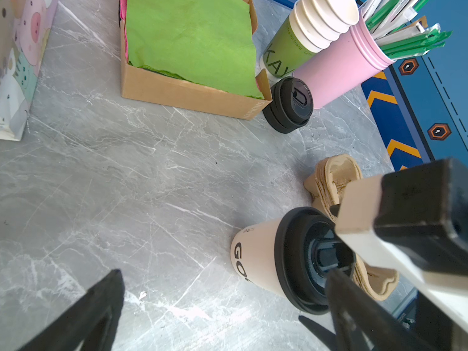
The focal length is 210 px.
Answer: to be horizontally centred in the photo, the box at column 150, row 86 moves right.
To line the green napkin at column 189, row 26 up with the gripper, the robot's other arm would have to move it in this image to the right.
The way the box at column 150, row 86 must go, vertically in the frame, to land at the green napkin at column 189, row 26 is up.
